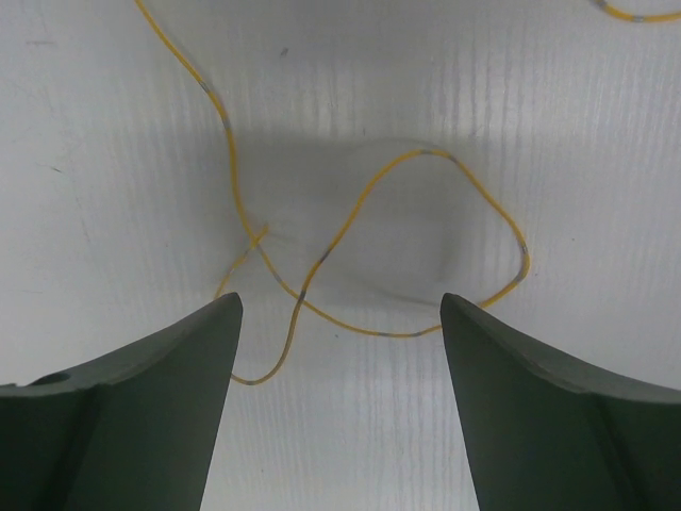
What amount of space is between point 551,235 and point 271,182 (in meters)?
0.10

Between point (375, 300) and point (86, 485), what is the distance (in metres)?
0.12

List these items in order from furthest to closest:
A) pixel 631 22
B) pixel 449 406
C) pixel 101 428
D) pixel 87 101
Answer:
1. pixel 449 406
2. pixel 87 101
3. pixel 631 22
4. pixel 101 428

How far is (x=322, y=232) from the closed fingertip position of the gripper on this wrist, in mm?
30

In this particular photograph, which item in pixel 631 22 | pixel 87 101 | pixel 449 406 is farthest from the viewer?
pixel 449 406

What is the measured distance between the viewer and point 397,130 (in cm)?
14.0

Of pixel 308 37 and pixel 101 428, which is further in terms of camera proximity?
pixel 308 37

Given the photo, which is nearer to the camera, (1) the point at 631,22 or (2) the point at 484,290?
(1) the point at 631,22

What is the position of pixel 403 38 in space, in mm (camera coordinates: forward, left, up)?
(130, -20, 70)

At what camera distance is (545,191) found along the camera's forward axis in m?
0.14

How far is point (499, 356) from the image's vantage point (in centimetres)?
9.5

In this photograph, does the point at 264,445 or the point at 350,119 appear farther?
the point at 264,445

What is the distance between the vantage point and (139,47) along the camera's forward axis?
0.14m

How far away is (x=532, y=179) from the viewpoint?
142 millimetres

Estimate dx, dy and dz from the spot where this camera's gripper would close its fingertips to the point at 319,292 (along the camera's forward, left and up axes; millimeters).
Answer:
(17, 7, 5)

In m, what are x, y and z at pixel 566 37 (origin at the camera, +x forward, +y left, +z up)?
(0.125, -0.069, 0.068)

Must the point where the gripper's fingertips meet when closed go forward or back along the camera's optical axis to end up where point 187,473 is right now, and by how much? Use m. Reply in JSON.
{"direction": "back", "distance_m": 0.048}

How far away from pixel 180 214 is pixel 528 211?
129 mm

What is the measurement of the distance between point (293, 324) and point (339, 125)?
8.2 cm

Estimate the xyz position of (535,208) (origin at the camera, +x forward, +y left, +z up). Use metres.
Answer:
(0.145, -0.068, 0.019)

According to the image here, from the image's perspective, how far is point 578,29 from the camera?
12.4cm

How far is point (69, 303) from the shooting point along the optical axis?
18.1 centimetres

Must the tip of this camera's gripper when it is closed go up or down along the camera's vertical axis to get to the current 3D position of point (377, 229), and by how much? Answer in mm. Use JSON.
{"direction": "up", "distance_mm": 29}

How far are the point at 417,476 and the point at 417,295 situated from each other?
0.318 ft

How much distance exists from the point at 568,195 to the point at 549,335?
0.06m

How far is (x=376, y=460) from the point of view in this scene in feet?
0.65

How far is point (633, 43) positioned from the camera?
4.89 inches
